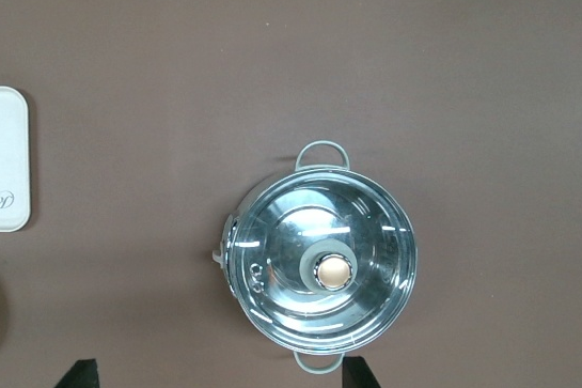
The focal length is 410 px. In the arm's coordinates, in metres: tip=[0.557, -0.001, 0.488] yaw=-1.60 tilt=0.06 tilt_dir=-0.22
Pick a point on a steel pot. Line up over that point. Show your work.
Steel pot: at (315, 255)
Spot straight below the gripper: (234, 244)
Error right in the image ~ 0.096 m
Error up in the image ~ -0.009 m
Image right, in the arm's axes = (cos(yaw), sin(yaw)) = (cos(-1.60), sin(-1.60)) = (-0.029, -1.000)
Image up, in the arm's axes = (-sin(yaw), cos(yaw)) = (1.000, -0.029)
Move = error right * image right + error up * image up = 0.096 * (-0.029, -1.000) + (-0.009) * (1.000, -0.029) = (-0.012, -0.096) m
Target = tip + move = (0.557, -0.001) + (-0.012, -0.096) = (0.545, -0.097) m
Length of the move = sqrt((-0.012)**2 + (-0.096)**2) = 0.097 m
Lined up before moving (within 0.02 m)? 0.097 >= 0.02, so no
